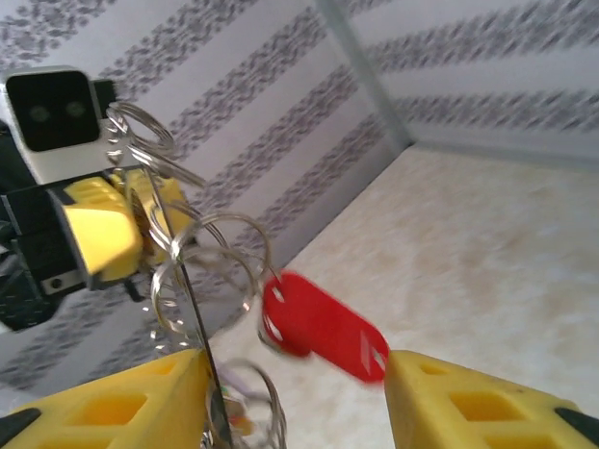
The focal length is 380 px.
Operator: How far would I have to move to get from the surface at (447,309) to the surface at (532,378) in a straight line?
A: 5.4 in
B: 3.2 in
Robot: A
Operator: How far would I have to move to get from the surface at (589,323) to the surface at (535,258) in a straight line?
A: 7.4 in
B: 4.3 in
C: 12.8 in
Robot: B
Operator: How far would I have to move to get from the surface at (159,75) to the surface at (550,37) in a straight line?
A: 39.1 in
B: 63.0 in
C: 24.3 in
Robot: C
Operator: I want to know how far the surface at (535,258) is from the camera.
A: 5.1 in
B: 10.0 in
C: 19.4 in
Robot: C
